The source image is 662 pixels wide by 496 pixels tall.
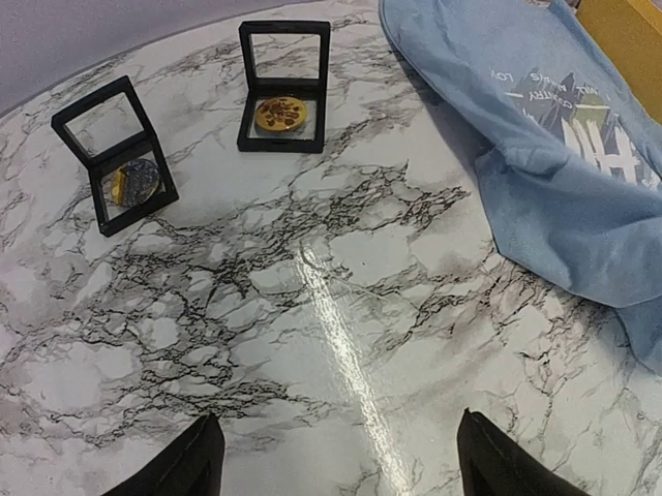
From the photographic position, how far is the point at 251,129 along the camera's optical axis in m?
0.272

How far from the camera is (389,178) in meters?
0.269

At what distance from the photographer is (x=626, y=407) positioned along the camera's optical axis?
210 mm

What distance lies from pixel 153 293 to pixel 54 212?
0.455 feet

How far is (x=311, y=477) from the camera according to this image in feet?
0.616

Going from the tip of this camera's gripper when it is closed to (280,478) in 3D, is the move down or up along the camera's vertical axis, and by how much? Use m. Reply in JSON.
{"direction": "down", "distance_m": 0.087}

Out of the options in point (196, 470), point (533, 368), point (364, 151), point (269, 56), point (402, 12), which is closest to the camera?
point (196, 470)

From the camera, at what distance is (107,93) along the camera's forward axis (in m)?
0.199

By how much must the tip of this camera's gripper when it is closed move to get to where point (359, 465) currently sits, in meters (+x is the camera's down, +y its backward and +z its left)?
(0.080, -0.100, -0.013)

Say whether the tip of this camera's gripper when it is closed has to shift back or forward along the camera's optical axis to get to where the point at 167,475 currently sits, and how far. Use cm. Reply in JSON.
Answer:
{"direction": "back", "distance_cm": 3.3}

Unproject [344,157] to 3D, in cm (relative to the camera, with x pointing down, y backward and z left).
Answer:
(-7.8, -27.3, -0.6)

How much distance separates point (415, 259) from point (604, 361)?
0.625 feet

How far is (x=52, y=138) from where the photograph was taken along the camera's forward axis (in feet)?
0.872

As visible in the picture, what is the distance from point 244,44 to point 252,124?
6.8cm

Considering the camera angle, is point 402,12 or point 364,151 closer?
point 364,151

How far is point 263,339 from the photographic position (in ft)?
0.716

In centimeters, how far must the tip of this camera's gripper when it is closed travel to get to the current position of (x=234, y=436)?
13.5

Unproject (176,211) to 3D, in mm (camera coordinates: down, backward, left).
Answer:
(-33, -246, 123)

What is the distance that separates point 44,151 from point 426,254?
14.97 inches

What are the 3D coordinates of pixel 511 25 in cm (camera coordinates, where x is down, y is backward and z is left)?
(-33.9, -39.5, -25.7)

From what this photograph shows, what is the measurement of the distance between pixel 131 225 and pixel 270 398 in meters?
0.167

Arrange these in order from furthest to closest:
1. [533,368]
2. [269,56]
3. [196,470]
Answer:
1. [269,56]
2. [533,368]
3. [196,470]

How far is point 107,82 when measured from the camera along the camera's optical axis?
296 millimetres

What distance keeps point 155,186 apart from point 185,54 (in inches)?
7.30

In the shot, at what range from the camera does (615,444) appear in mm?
199

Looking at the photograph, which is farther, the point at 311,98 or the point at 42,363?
the point at 311,98

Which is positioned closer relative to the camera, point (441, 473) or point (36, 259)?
point (441, 473)
